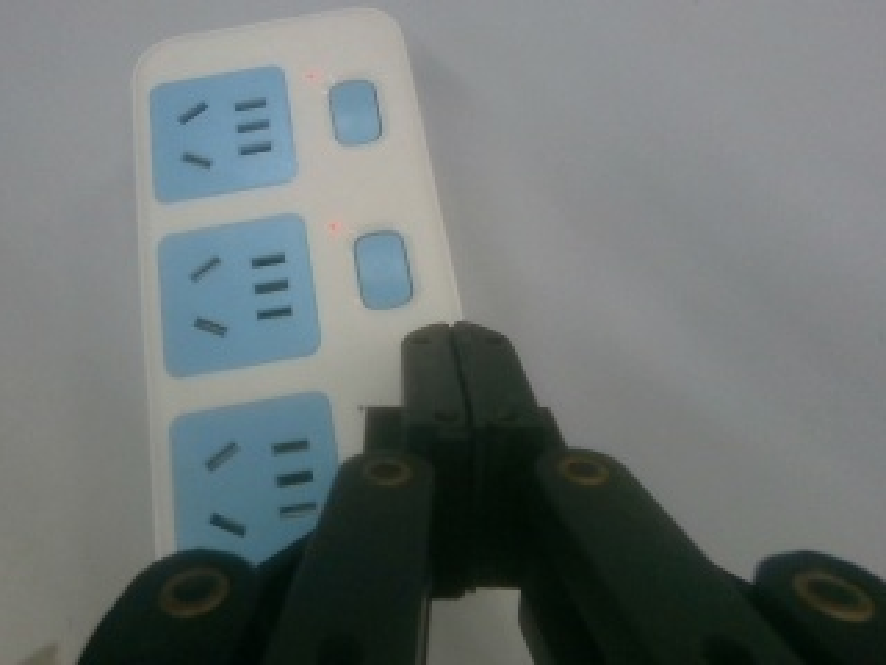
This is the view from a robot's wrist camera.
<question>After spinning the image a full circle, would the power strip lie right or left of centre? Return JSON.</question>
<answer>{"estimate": "left"}</answer>
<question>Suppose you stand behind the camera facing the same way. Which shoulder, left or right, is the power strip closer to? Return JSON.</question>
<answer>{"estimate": "left"}</answer>
